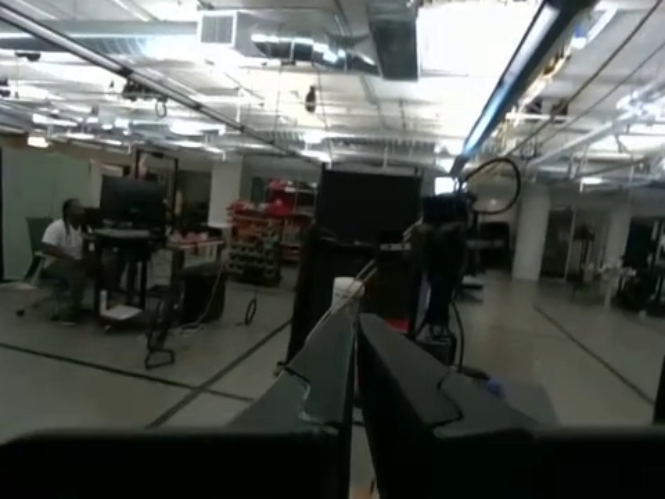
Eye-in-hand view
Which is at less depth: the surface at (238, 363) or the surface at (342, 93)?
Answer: The surface at (238, 363)
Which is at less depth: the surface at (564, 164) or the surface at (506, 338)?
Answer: The surface at (506, 338)
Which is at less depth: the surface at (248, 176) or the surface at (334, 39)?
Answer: The surface at (334, 39)
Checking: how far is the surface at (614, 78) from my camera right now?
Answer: Roughly 12.8 feet
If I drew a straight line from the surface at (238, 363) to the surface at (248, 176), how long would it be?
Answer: Roughly 8.1 feet
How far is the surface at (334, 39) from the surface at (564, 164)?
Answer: Roughly 8.3 feet
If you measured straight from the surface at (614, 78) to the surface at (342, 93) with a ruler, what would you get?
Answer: Roughly 7.8 feet
